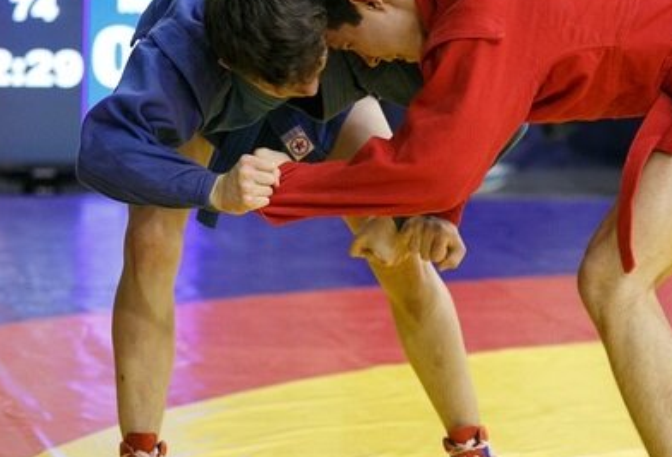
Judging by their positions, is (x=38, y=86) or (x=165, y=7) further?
(x=38, y=86)

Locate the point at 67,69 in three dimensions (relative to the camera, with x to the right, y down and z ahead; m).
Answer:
(-1.02, -0.61, 14.55)

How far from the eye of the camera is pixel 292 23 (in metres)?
5.90

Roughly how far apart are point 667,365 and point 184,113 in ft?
3.05

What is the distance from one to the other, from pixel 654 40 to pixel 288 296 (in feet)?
15.7

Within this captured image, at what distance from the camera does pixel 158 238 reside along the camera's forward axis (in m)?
6.70

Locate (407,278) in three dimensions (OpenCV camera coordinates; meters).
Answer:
(0.13, 0.09, 7.01)

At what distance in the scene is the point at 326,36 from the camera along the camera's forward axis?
238 inches

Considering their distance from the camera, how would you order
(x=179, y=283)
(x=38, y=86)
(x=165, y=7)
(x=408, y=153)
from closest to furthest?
1. (x=408, y=153)
2. (x=165, y=7)
3. (x=179, y=283)
4. (x=38, y=86)

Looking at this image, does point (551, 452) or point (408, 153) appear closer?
point (408, 153)

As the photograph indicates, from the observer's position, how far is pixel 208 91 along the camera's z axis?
639 centimetres

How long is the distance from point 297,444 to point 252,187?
6.30 ft

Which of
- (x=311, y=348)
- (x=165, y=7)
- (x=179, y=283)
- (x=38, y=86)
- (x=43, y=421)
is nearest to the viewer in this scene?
(x=165, y=7)

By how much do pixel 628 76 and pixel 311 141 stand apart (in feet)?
3.12

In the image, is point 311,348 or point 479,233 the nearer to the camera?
point 311,348

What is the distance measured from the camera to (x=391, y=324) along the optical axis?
397 inches

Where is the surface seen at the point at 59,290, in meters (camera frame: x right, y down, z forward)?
(-0.79, 0.18, 10.83)

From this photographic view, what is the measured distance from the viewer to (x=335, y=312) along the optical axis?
10.3 metres

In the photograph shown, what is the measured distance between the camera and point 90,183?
6.25m

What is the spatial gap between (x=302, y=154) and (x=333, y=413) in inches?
58.3

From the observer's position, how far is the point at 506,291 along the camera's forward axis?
11.0m

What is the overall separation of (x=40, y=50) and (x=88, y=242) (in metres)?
2.23

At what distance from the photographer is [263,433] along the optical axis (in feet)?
26.0
